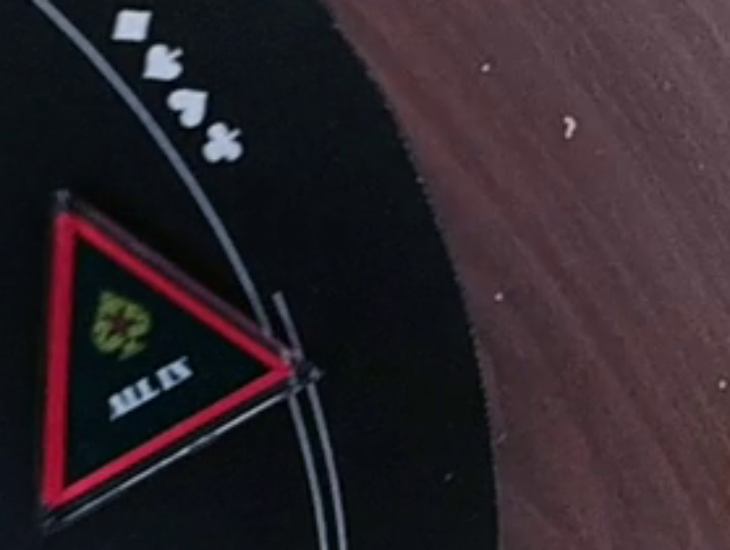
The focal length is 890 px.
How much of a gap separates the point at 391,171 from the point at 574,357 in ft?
0.260

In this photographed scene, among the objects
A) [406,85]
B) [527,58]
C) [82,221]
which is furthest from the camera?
[527,58]

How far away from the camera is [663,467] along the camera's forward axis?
26.9 cm

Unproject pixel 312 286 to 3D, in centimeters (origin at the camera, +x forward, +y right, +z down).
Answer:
(20.3, -1.2, 0.3)

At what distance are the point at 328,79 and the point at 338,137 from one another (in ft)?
0.045

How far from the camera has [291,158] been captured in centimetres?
20.1

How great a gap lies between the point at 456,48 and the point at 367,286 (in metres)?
0.068

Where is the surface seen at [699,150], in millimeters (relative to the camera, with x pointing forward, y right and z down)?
(277, 110, -41)

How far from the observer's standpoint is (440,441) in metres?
0.222

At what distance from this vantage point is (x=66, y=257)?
0.568ft

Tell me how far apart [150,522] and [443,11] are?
5.71 inches

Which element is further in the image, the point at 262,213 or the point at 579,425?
the point at 579,425

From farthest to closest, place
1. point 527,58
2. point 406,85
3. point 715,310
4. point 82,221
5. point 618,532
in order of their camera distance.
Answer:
1. point 715,310
2. point 618,532
3. point 527,58
4. point 406,85
5. point 82,221

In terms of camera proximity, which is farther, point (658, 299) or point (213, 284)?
point (658, 299)

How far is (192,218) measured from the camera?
189 mm

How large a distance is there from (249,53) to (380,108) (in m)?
0.035

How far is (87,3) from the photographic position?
176 mm

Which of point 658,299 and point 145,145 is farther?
point 658,299

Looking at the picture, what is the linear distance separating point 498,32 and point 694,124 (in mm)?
84

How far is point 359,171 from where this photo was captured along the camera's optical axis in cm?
20.9

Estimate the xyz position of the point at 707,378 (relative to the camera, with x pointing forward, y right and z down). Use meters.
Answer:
(0.280, 0.114, 0.033)

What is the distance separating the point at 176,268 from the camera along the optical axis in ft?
0.598

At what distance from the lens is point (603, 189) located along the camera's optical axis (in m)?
0.253
